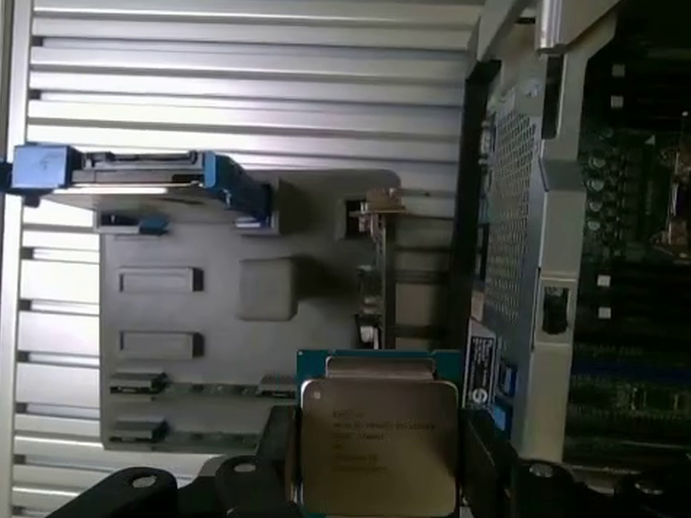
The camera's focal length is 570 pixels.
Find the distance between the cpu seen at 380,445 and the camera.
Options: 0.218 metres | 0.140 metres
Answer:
0.140 metres
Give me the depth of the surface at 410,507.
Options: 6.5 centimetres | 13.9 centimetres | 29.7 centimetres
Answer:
13.9 centimetres
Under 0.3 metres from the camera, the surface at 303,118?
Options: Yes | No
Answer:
No
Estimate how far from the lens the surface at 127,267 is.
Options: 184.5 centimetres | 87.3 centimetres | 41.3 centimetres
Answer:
41.3 centimetres
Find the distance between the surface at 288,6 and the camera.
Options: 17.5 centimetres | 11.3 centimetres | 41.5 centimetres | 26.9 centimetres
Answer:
41.5 centimetres
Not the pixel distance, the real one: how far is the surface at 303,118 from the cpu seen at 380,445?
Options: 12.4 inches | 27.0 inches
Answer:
12.4 inches
